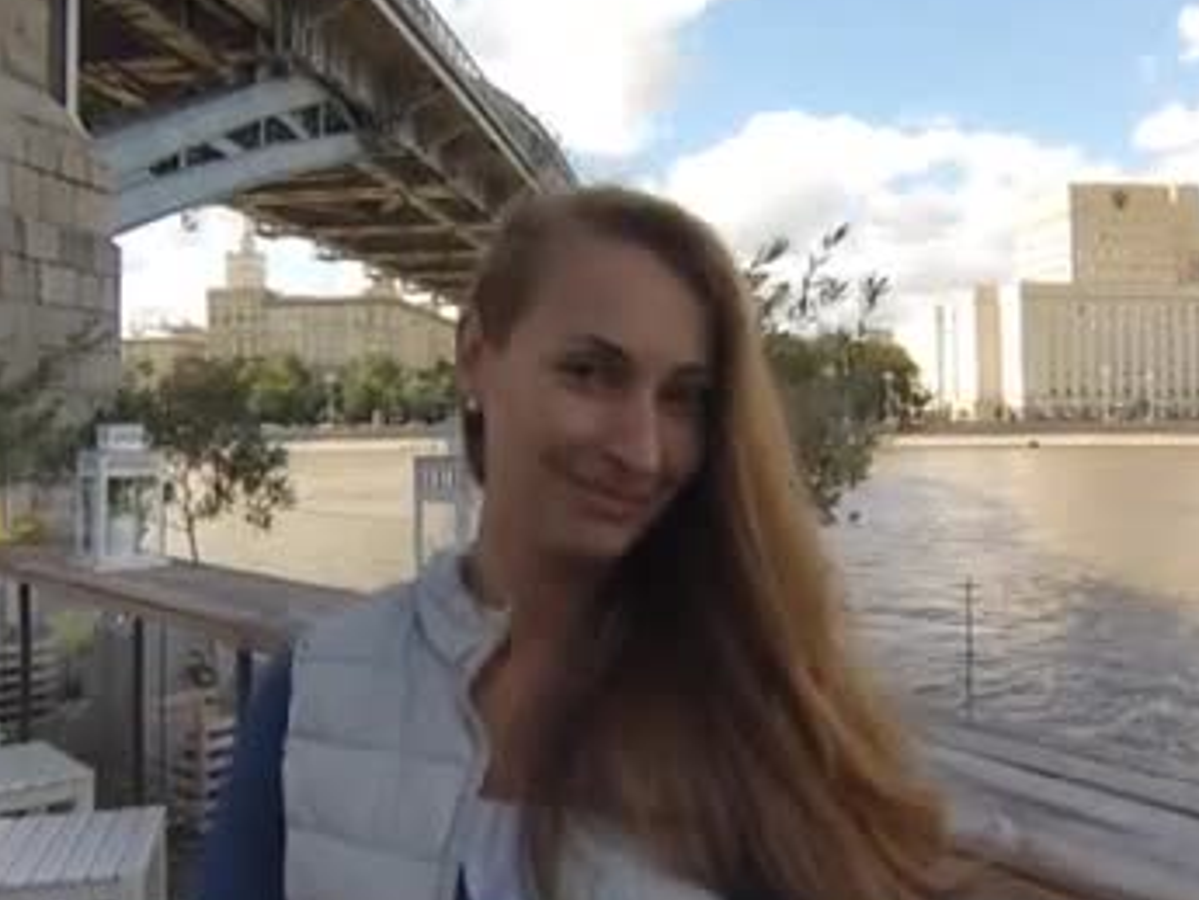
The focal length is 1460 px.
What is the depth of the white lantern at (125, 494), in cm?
360.2
